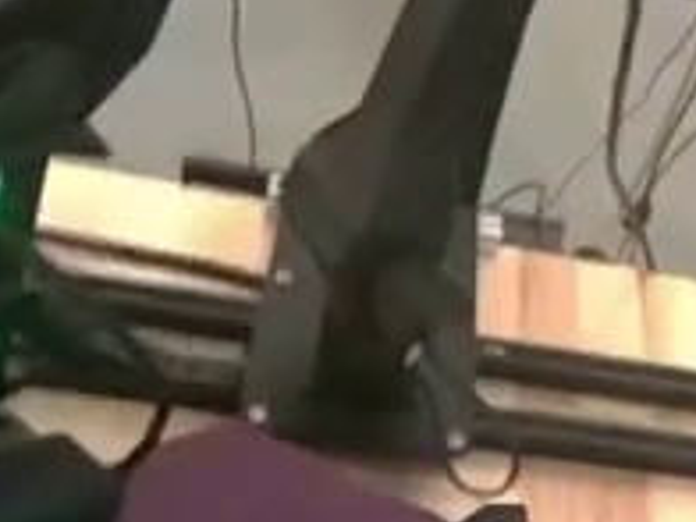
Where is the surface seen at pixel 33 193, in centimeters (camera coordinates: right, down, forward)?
(-10.9, -2.3, 46.5)

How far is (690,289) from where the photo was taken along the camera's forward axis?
0.793 metres

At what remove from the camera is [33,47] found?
426 millimetres

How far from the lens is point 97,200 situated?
0.776m

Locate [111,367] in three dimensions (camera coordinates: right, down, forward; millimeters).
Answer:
(-118, 58, 657)

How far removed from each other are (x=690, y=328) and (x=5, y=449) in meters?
0.453

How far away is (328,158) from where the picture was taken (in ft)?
1.999

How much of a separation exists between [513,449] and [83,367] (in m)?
0.233

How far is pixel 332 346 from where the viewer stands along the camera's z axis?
25.41 inches

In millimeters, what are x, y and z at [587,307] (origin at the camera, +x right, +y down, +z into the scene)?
(161, 31, 767)

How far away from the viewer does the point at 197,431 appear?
0.604m

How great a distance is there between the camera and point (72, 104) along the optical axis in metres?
0.438

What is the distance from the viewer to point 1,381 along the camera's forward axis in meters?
0.505

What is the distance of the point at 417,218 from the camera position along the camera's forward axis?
1.977 feet
